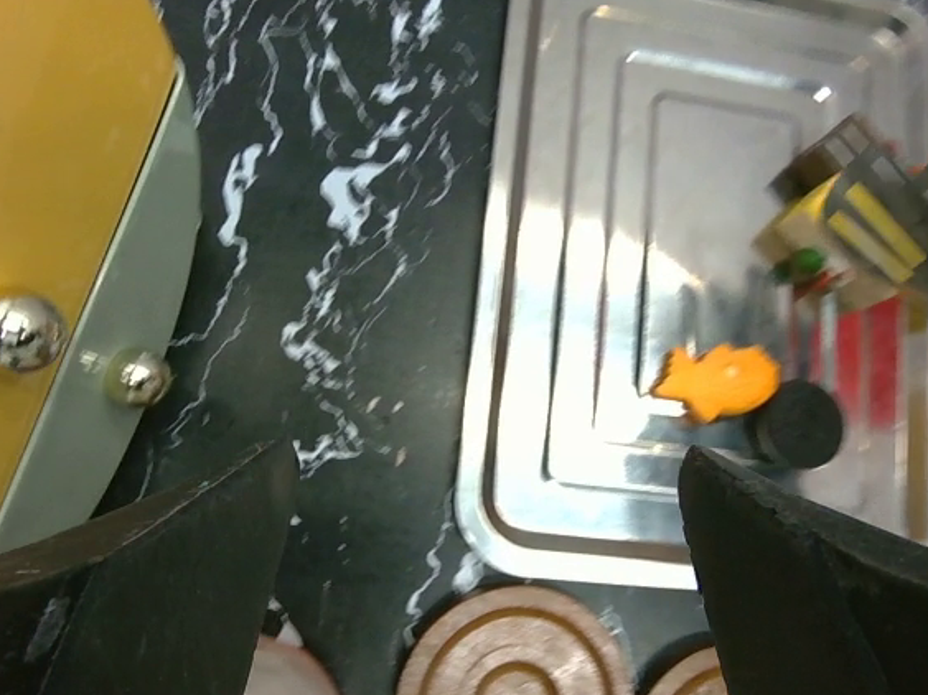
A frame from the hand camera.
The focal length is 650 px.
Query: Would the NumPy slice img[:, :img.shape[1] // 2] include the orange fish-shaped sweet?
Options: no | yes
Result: no
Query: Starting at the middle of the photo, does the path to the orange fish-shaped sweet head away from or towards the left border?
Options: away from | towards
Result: away from
